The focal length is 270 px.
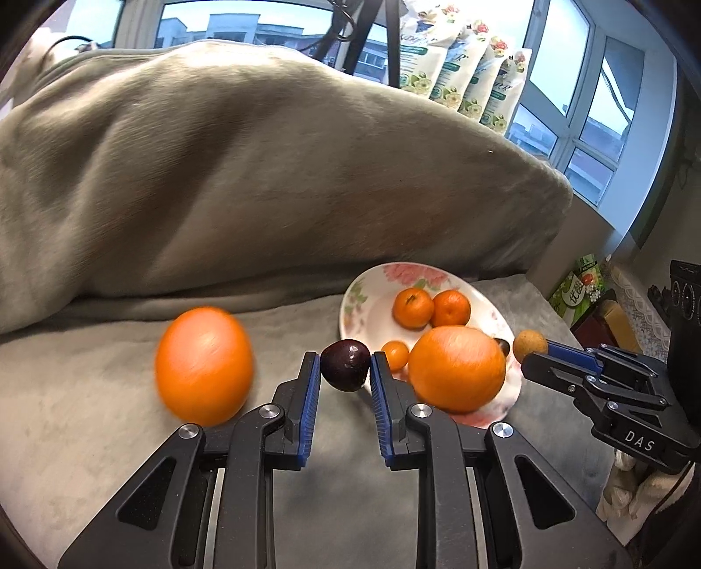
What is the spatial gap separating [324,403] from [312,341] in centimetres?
5.4

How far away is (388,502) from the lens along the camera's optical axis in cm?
13.2

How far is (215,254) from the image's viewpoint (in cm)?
17.6

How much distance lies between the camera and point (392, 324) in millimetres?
241

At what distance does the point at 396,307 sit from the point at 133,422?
23.3 cm

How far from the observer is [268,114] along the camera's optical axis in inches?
5.23

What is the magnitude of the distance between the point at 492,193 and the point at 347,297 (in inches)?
7.60

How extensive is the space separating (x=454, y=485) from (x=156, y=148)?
0.193 metres

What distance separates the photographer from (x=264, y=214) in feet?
0.550

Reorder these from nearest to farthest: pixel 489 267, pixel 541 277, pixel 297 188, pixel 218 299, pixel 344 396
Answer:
pixel 297 188
pixel 344 396
pixel 218 299
pixel 489 267
pixel 541 277

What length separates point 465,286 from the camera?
27.2cm

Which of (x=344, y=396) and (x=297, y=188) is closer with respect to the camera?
(x=297, y=188)

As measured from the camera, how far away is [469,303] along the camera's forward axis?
240 mm

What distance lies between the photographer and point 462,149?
194 millimetres

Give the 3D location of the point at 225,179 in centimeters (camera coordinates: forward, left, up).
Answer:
(14.9, 7.6, 7.1)

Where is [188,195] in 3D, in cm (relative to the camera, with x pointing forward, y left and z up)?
(14.6, 10.2, 6.1)

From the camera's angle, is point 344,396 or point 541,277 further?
point 541,277
